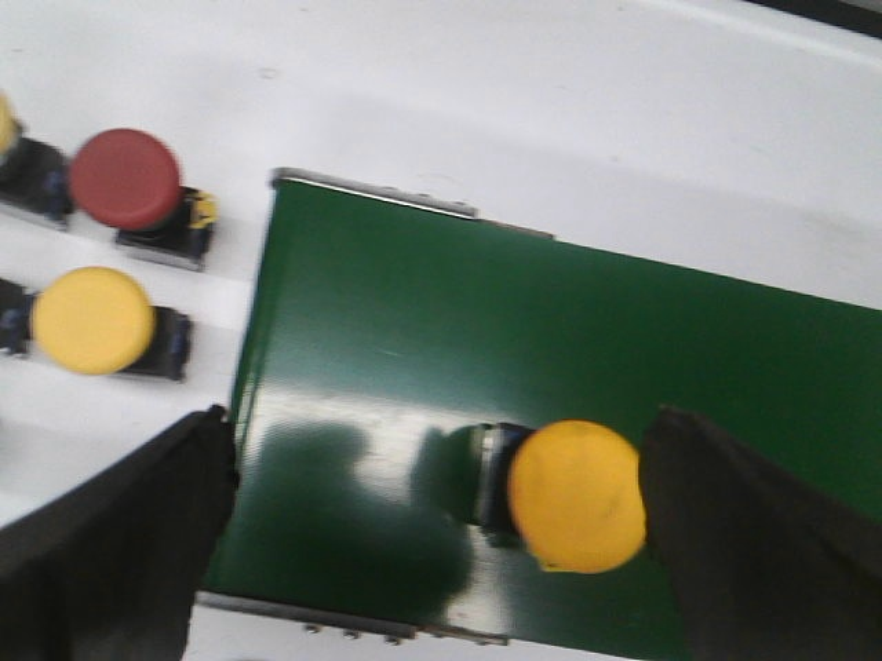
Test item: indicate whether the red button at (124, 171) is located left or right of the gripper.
left
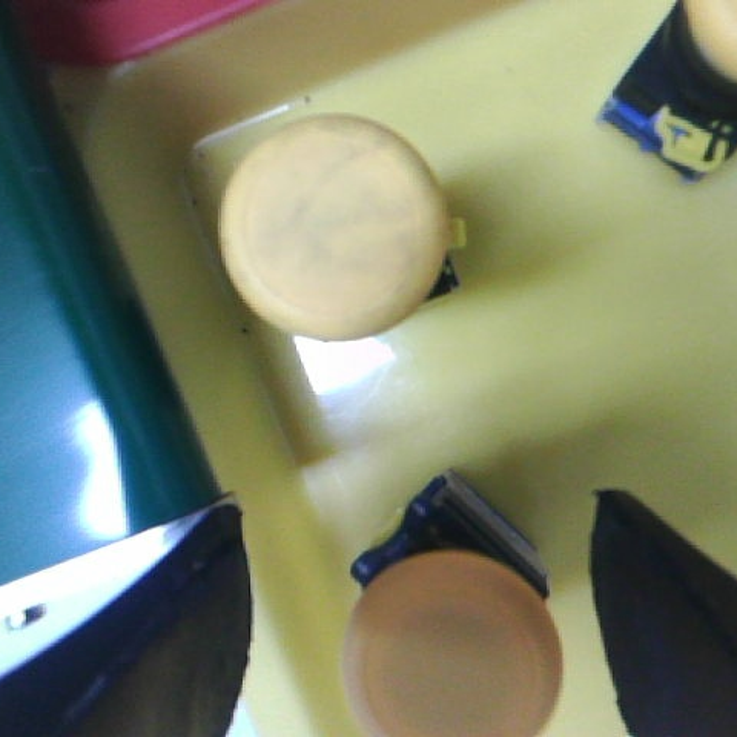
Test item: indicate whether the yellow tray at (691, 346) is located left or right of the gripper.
right
